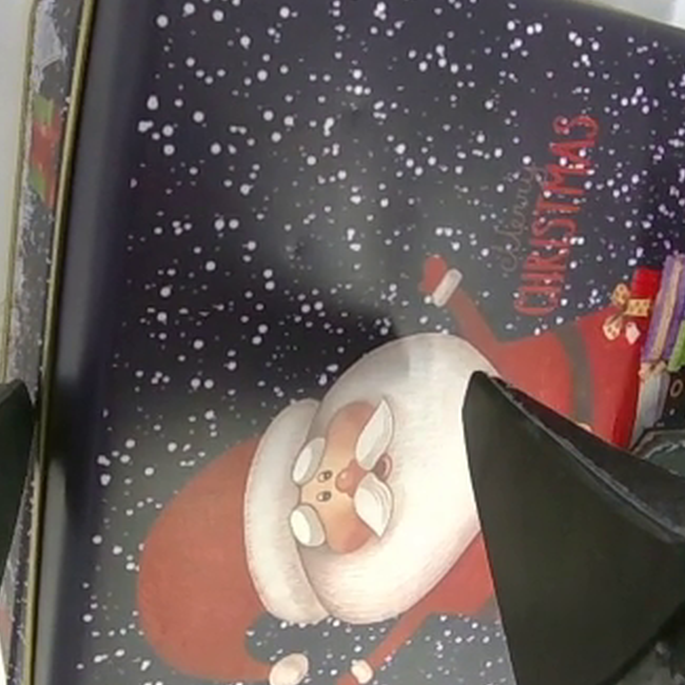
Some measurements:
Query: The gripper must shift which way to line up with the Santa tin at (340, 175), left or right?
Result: Right
